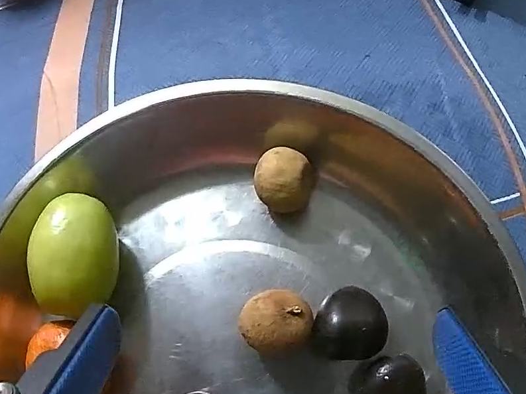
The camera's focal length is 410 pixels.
Operator: Ranked by vertical place in the image, with rank 1 nearest the top edge, which of the green fruit @ (74,259) or the small round brown fruit @ (273,319) has the lower-numbered rank?
Robot: the green fruit
Operator: To line the green fruit @ (74,259) up vertically with the small round brown fruit @ (273,319) in the picture, must the green fruit @ (74,259) slide to the right?
Robot: yes
Operator: When the green fruit @ (74,259) is pulled away from the small round brown fruit @ (273,319), which side of the green fruit @ (74,259) goes first, right or left?
Robot: left
